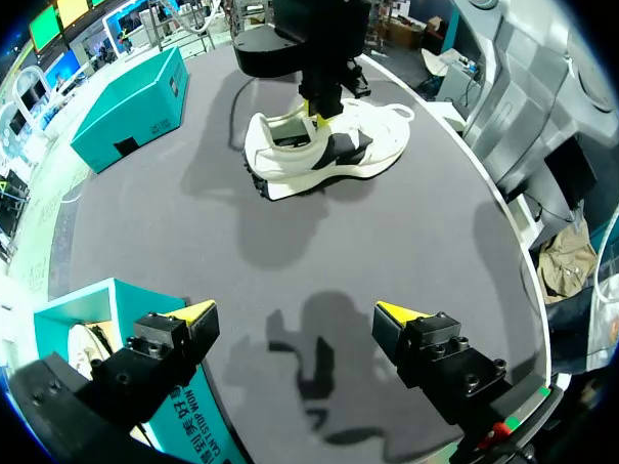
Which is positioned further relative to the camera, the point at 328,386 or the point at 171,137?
the point at 171,137

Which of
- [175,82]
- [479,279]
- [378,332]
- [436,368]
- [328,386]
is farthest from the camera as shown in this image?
[175,82]

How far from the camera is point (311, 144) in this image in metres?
0.261

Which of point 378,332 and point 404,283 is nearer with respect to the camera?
point 378,332

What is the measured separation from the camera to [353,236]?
303 millimetres

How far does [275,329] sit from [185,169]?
32.6 centimetres

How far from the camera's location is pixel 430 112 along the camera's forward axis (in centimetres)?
44.0

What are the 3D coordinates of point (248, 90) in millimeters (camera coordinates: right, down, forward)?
(-157, -363, 456)

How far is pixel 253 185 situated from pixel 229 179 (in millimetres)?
47

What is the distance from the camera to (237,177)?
1.124ft

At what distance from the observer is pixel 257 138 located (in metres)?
0.240

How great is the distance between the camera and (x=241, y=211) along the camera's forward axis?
318mm

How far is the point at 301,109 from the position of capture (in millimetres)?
280

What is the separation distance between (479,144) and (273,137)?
0.721 metres

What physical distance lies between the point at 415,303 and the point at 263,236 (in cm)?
23.6

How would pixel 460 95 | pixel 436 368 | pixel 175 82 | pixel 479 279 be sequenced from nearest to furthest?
pixel 436 368 → pixel 479 279 → pixel 175 82 → pixel 460 95

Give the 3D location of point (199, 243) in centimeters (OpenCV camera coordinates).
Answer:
(-16.6, 1.8, 29.7)

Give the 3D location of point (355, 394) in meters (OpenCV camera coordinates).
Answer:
(0.060, 0.211, 0.218)

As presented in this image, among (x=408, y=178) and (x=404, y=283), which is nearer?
(x=404, y=283)

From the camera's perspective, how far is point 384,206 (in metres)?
0.323

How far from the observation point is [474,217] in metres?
0.318

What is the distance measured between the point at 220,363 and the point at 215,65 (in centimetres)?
87.1

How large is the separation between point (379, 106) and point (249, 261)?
44.2 cm
